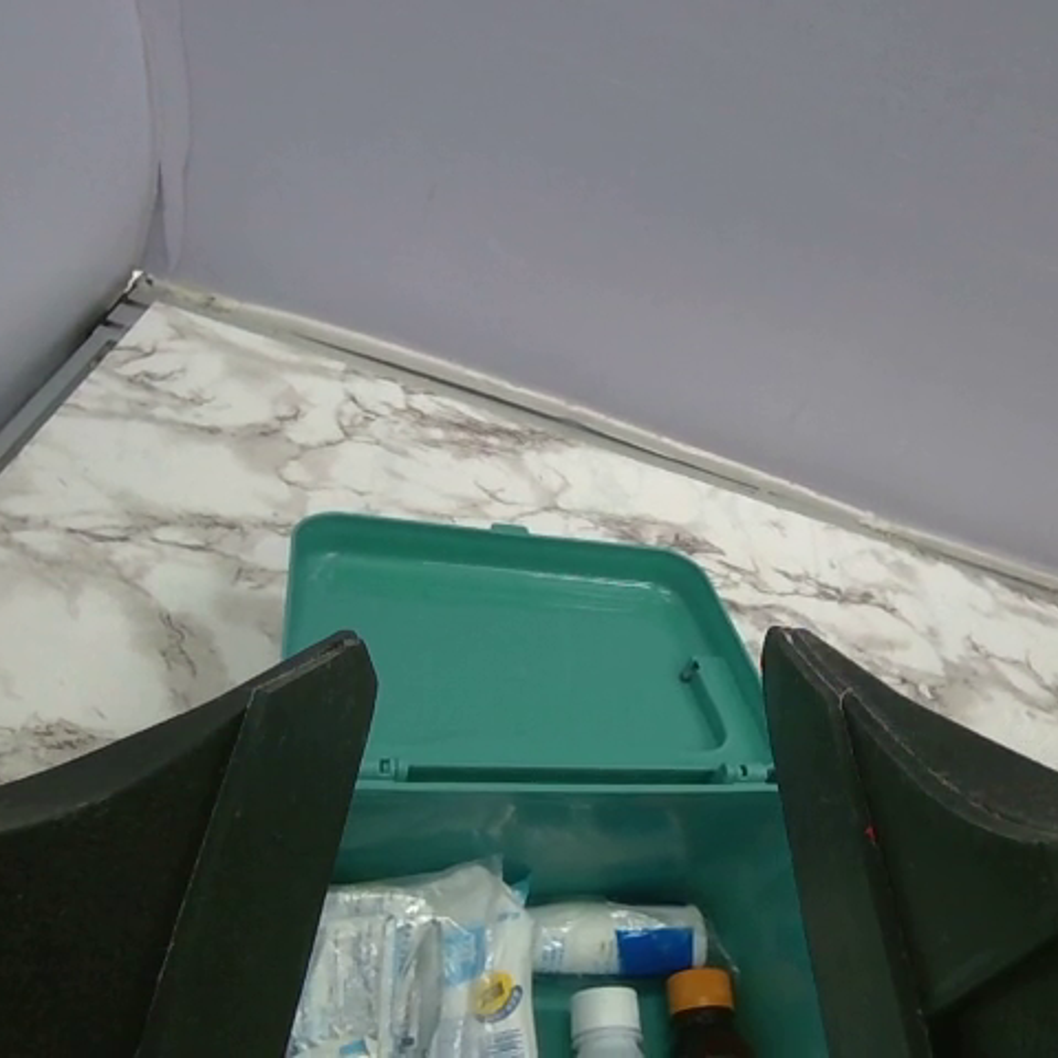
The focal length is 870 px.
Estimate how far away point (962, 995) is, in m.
0.070
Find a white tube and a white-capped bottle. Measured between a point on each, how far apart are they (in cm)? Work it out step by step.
White tube: pixel (611, 937), depth ≈ 38.1 cm
White-capped bottle: pixel (605, 1019), depth ≈ 35.1 cm
Gap in the image plane ≈ 2.0 cm
Depth gap = 38.1 - 35.1 = 3.0 cm
Straight-line distance = √(gap in the image plane² + depth gap²) = √(2.0² + 3.0²) = 3.6 cm
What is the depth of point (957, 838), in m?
0.071
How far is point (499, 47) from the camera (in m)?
0.510
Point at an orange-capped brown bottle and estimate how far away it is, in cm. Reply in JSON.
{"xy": [702, 997], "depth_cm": 37.3}
